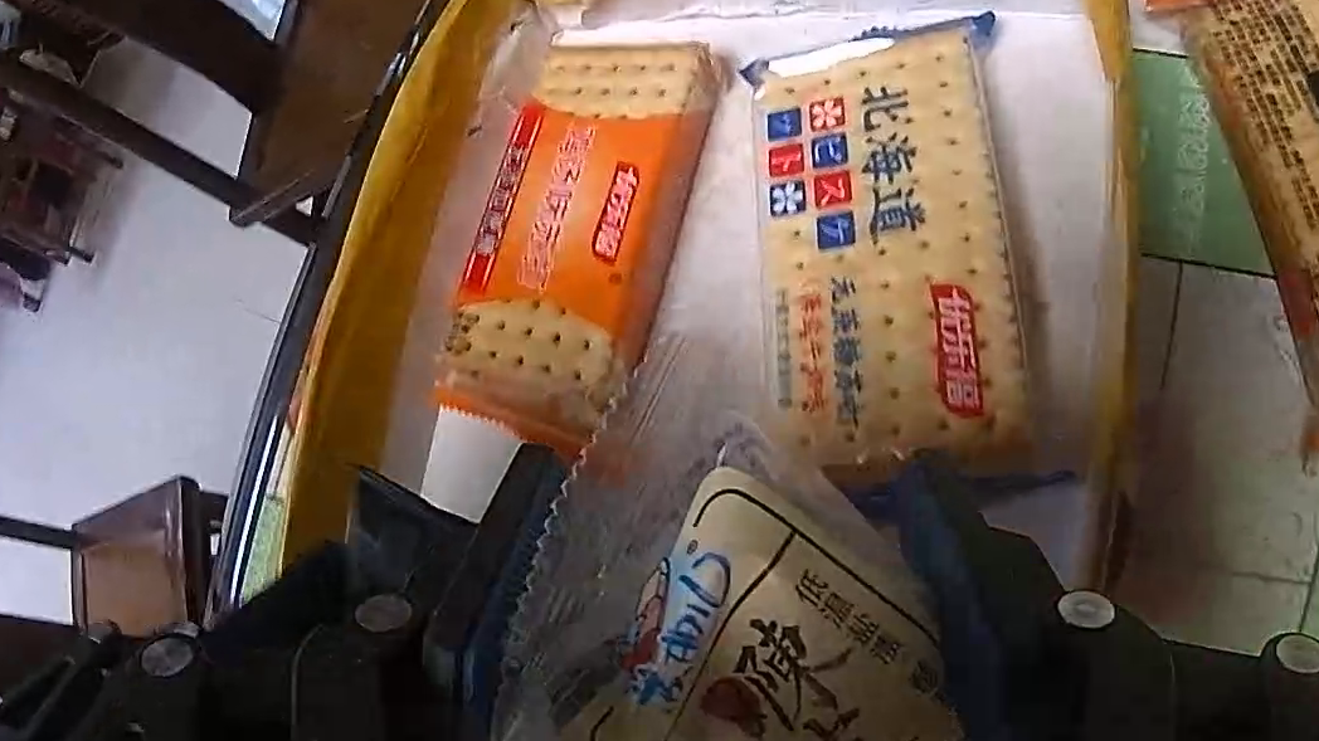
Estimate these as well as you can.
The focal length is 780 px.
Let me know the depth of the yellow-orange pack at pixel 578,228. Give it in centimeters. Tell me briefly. In camera coordinates, the yellow-orange pack at pixel 578,228 has a depth of 19.5 centimeters.
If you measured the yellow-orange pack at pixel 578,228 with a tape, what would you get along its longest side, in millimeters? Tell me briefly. The estimated length of the yellow-orange pack at pixel 578,228 is 110 millimeters.
